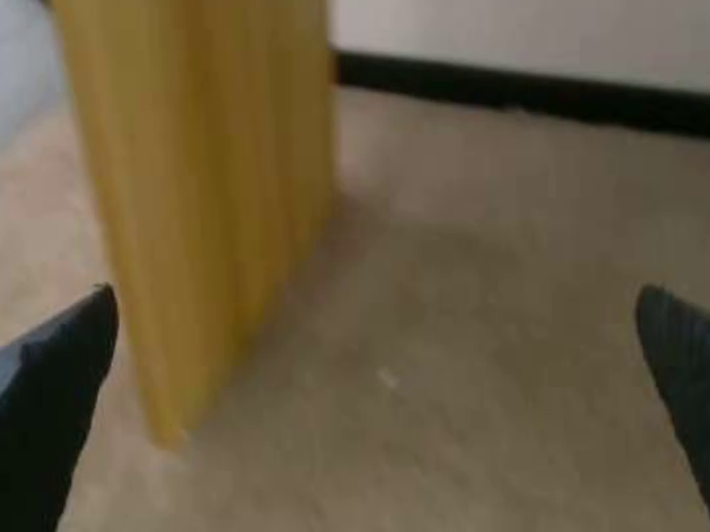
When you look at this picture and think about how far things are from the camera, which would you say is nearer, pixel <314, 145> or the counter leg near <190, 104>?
The counter leg near <190, 104>
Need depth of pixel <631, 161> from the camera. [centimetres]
Roughly 87.0 centimeters
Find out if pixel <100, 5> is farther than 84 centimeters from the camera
No
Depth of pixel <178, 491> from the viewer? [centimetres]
Roughly 54.1 centimeters
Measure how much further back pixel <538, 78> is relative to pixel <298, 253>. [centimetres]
Roughly 19.0 centimeters
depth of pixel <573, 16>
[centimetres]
Roughly 90.2 centimeters
